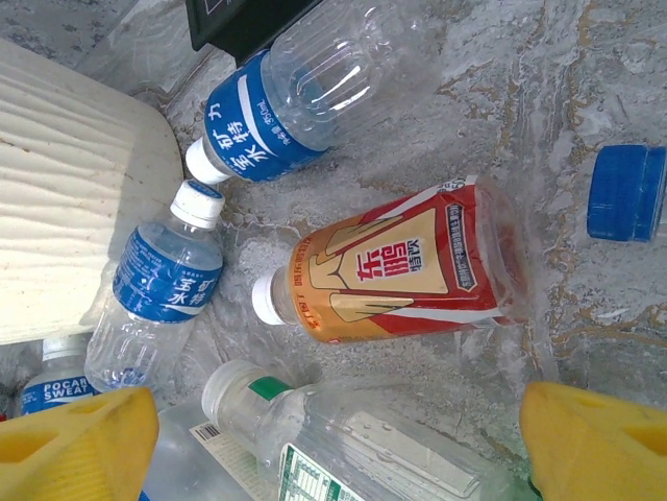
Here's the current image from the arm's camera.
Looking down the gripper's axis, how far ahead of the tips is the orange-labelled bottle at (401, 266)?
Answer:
0.067 m ahead.
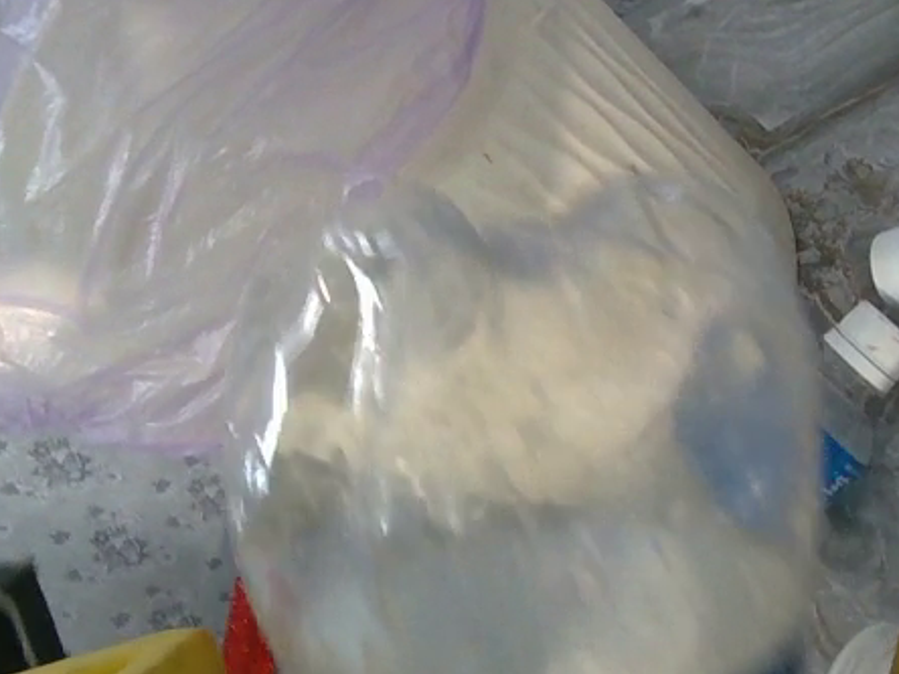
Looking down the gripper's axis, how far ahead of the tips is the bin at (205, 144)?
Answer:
0.132 m ahead.
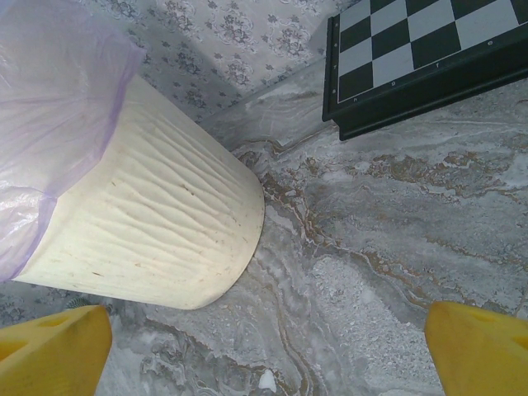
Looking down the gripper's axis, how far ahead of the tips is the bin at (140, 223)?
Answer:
0.177 m ahead.
